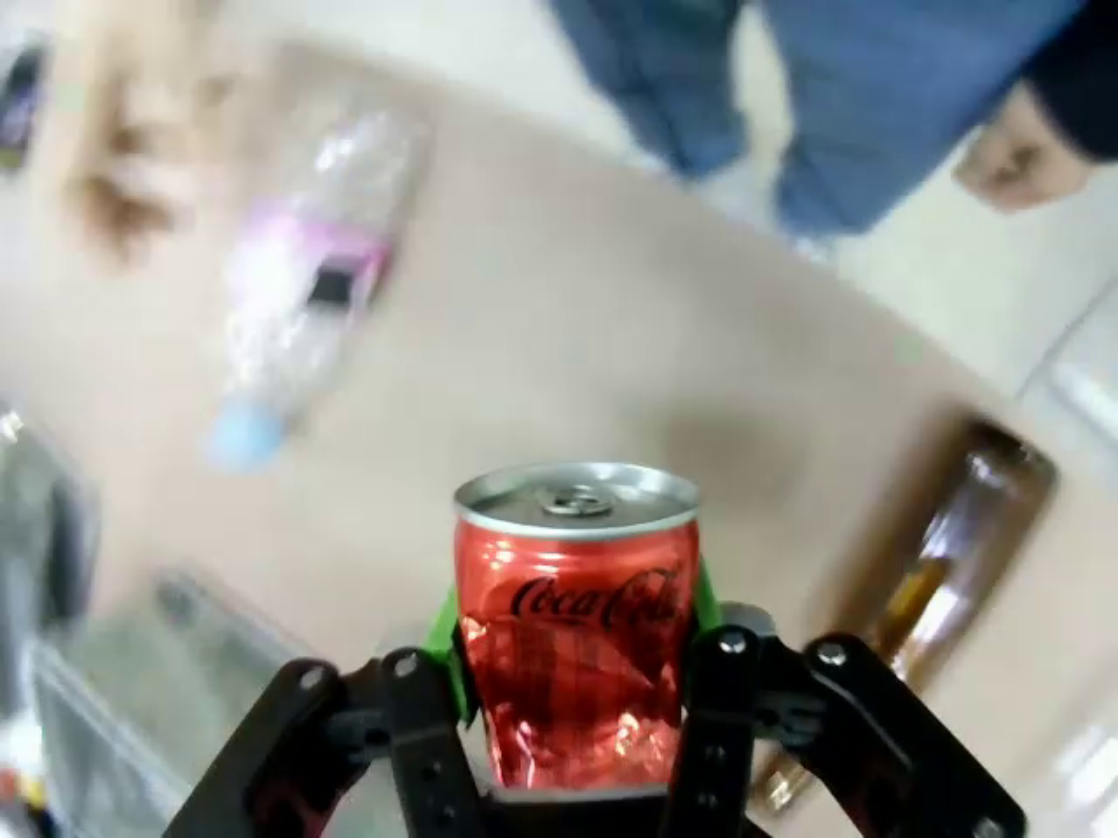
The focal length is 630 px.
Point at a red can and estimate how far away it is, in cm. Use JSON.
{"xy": [577, 594], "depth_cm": 10.8}
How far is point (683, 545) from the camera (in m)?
0.113
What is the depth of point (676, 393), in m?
0.222
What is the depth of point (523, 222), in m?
0.226
